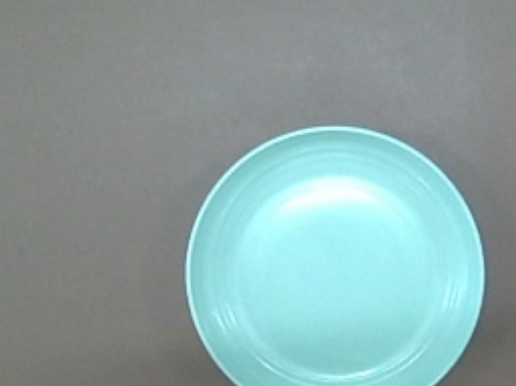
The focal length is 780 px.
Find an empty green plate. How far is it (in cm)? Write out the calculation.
Pixel: (336, 274)
Endpoints: (185, 275), (484, 275)
Apparent size = 484 − 185 = 299 px
Physical size ≈ 19.8 cm
Distance from the camera = focal length × physical size / apparent size = 780 × 19.8 / 299 = 51.7 cm
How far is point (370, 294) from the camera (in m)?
0.535
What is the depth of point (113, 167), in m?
0.528
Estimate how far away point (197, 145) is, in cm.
52.7
